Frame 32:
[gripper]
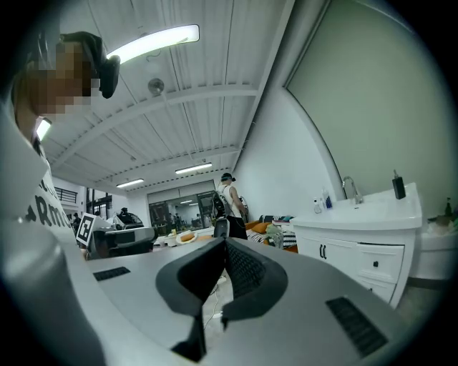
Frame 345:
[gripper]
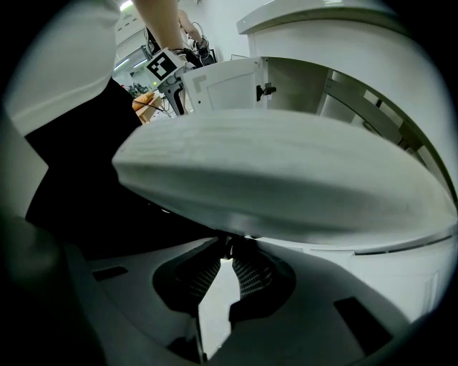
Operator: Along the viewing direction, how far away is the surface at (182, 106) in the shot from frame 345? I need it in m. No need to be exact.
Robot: 0.3
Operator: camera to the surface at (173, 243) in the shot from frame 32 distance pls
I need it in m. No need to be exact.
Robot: 3.5
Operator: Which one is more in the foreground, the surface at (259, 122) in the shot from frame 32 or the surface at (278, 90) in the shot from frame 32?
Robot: surface at (278, 90) in the shot from frame 32
